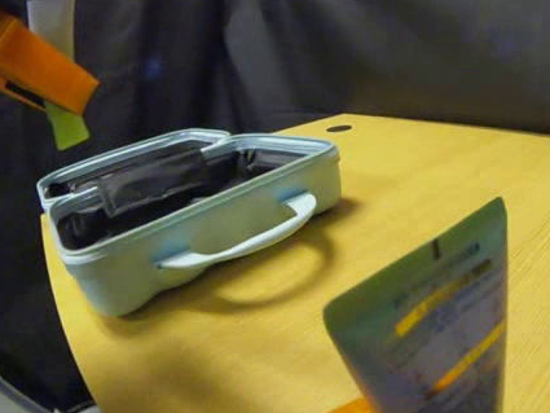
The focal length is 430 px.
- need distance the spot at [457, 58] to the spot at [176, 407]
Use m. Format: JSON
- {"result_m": 0.771}
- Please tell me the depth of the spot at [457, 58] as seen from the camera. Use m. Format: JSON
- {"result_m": 0.697}
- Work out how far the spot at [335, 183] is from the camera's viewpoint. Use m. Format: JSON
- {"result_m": 0.461}
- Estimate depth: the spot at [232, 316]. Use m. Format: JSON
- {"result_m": 0.338}
